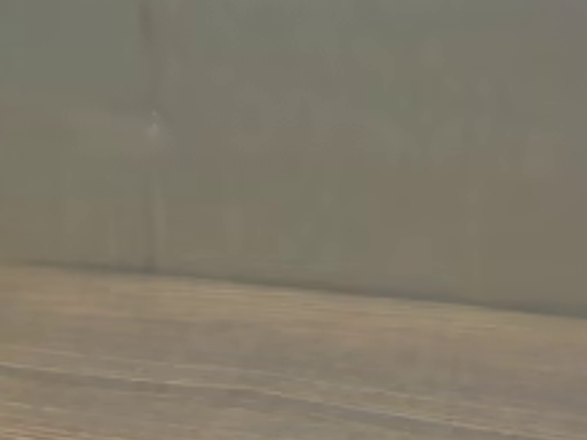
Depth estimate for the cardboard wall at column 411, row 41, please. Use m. 0.570
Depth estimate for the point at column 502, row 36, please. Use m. 0.563
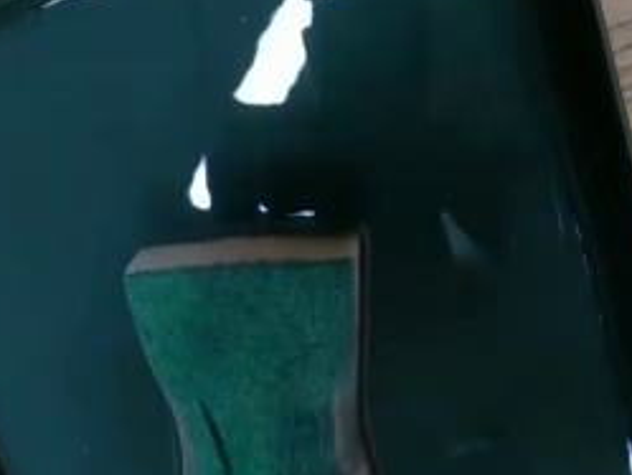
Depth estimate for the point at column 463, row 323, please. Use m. 0.216
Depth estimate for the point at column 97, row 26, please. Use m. 0.201
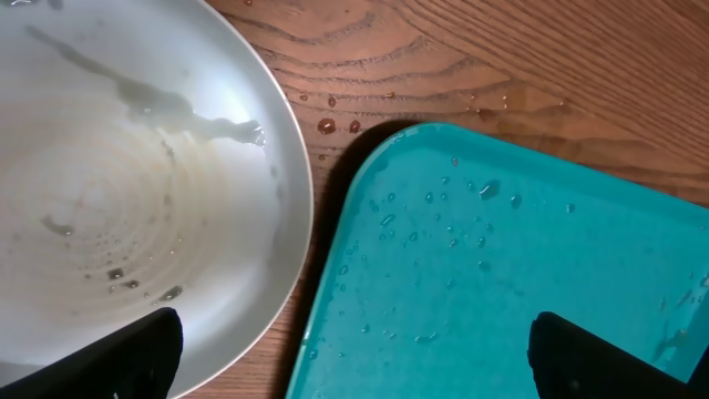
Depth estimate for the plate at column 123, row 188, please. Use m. 0.149
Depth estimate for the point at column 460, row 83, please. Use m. 0.200
